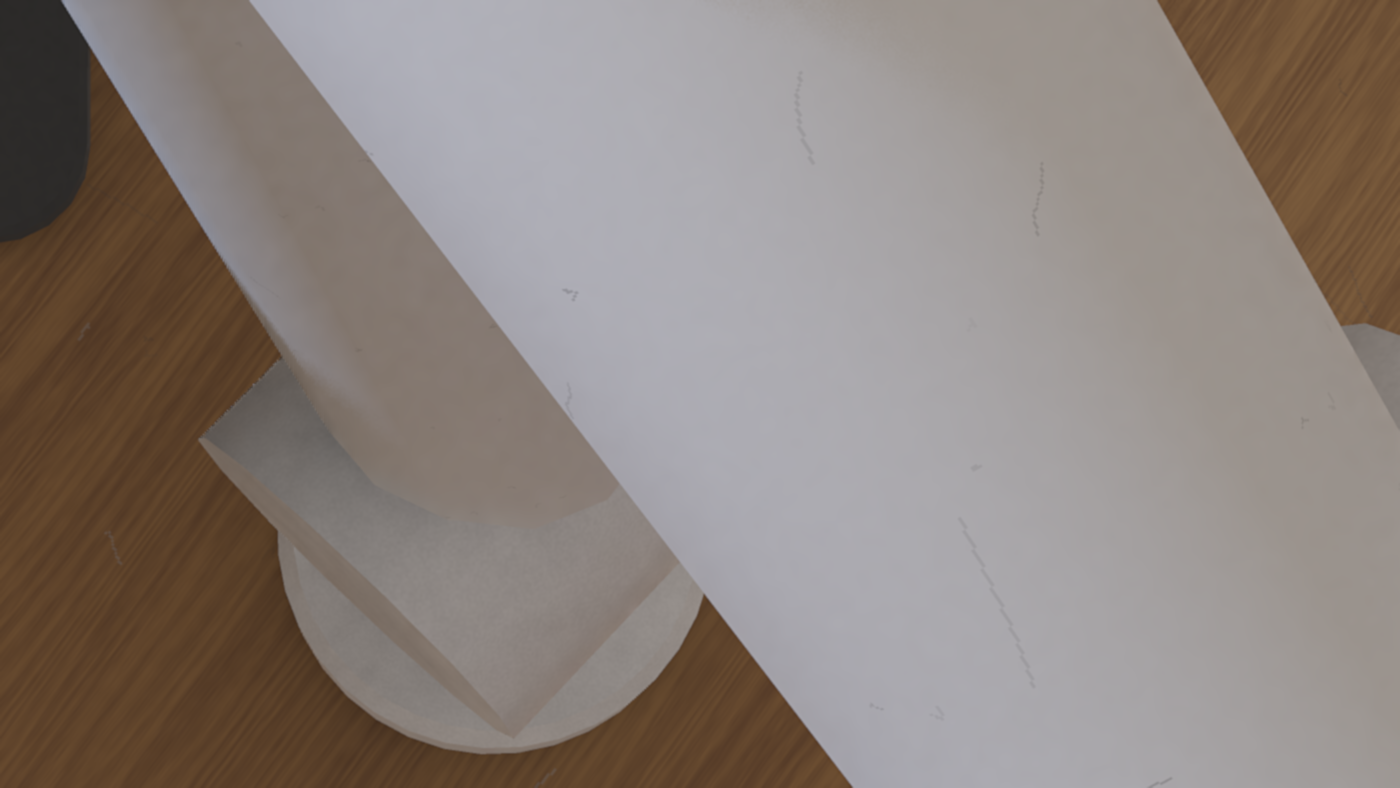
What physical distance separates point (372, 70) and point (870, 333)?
0.143 ft

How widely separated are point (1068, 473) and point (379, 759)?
1.630 feet

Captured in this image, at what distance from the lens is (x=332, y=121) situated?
325 mm

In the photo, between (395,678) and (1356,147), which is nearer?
(395,678)

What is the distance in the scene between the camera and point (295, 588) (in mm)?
670

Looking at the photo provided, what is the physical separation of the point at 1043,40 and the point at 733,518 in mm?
48

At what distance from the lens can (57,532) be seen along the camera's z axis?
70.0cm

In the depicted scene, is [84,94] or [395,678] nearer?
[395,678]

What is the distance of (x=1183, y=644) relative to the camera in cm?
23.2

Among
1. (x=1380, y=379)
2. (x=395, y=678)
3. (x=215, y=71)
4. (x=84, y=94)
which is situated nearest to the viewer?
(x=1380, y=379)

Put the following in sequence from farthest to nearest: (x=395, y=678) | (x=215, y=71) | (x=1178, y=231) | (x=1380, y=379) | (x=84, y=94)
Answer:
(x=84, y=94) > (x=395, y=678) > (x=215, y=71) > (x=1380, y=379) > (x=1178, y=231)

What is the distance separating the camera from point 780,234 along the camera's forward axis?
0.682 feet

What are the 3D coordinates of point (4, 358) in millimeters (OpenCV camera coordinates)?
(-181, -9, 707)

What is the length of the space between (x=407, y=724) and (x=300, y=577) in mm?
45

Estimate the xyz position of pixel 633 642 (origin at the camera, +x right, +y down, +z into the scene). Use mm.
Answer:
(-16, 62, 674)

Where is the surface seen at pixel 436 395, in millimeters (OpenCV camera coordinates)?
(-41, 0, 419)

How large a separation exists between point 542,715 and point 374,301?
302 mm

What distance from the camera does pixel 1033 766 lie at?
0.783 ft

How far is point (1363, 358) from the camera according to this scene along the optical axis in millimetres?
280

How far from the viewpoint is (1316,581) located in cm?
23.7

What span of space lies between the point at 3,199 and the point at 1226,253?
0.527 m

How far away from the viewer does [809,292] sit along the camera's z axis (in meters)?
0.211

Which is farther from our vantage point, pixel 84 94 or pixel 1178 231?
pixel 84 94
